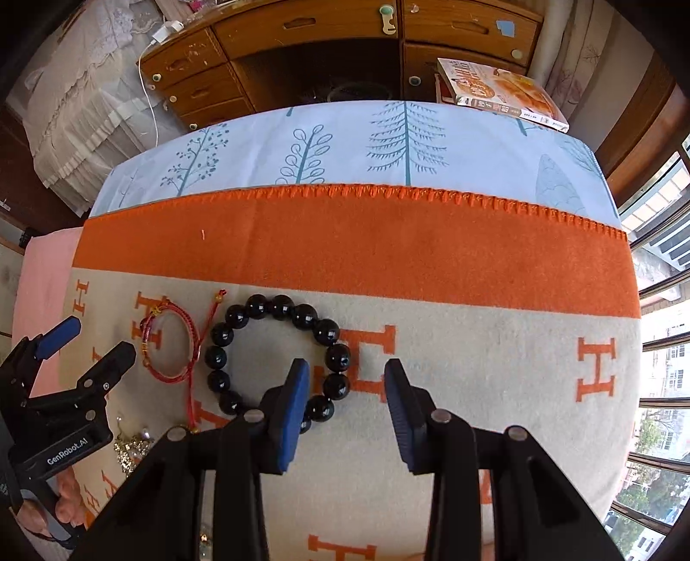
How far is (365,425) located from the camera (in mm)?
137

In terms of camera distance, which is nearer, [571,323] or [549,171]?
[571,323]

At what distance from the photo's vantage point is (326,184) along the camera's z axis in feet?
0.572

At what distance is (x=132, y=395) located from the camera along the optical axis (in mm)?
163

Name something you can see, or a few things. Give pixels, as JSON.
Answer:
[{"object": "black bead bracelet", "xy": [276, 358]}, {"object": "book", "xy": [500, 91]}]

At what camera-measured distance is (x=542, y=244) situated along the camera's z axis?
143mm

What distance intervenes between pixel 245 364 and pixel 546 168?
0.282m

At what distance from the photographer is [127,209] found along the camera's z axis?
8.57 inches

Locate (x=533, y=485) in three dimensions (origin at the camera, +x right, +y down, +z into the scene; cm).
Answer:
(4.9, 4.9, 4.2)

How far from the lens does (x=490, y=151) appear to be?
0.548ft

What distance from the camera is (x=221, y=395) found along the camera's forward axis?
14.3 centimetres

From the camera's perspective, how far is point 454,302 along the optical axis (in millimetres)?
145

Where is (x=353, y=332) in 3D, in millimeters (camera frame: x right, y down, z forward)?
(4, 20, 150)

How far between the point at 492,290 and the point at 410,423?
0.351 feet

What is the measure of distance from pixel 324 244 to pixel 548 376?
0.169m

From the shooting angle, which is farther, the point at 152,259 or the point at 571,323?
the point at 152,259

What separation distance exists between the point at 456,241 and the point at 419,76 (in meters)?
0.672

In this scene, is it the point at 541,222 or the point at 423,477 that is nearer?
the point at 423,477
